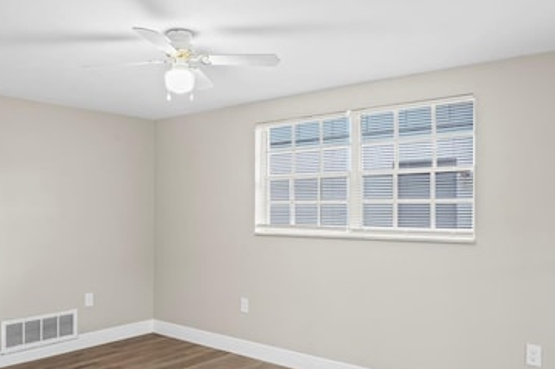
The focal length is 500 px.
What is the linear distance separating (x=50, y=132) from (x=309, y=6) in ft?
10.4

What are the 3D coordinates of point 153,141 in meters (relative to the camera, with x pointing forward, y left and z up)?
(5.52, 1.37, 0.47)

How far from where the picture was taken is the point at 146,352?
4627mm

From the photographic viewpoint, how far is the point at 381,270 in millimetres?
3769

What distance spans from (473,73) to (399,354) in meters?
2.07

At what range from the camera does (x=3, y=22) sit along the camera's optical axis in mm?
2661

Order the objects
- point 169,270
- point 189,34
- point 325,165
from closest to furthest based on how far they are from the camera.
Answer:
point 189,34 < point 325,165 < point 169,270

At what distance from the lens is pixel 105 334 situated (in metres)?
4.97

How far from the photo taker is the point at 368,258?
12.6 ft

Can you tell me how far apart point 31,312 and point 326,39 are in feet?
11.7

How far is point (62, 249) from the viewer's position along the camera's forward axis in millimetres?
4709

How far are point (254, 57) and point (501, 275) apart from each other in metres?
2.11

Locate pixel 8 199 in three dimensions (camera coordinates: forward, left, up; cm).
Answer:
(433, 235, -14)

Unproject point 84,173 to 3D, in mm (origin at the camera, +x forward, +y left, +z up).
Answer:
(4897, 1902, 102)

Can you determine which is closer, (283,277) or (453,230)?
(453,230)

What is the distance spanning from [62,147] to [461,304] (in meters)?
3.75

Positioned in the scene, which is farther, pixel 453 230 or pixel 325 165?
pixel 325 165

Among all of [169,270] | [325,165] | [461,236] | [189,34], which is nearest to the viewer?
[189,34]

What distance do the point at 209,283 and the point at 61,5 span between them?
313cm

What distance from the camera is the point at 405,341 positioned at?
3611 millimetres

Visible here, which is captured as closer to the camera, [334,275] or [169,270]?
[334,275]

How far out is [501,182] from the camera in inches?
129

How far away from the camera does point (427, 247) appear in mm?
3545
